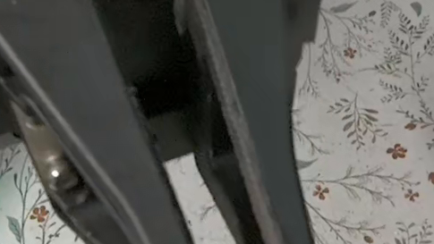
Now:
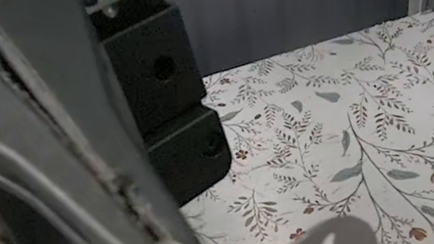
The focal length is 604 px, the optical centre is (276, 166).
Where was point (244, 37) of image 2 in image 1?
out of view
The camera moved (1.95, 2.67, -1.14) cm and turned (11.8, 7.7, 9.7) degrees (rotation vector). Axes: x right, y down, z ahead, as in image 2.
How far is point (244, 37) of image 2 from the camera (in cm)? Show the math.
Match in image 1: out of view, so can't triangulate
Depth by eye ~ 81.2 cm
